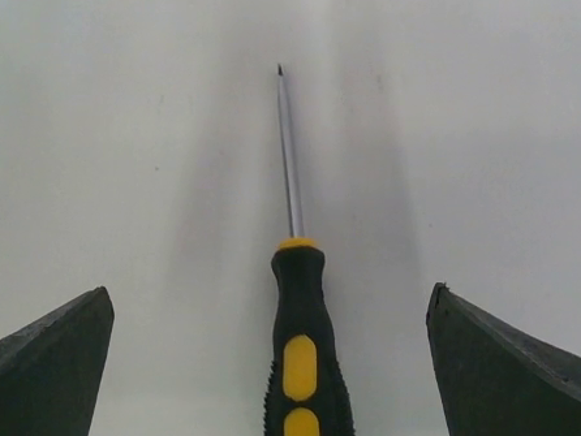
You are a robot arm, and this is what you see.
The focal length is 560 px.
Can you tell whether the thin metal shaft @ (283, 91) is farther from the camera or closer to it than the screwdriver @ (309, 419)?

farther

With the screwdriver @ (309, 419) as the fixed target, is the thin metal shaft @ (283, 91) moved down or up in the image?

down

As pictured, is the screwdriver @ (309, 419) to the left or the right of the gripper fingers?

right

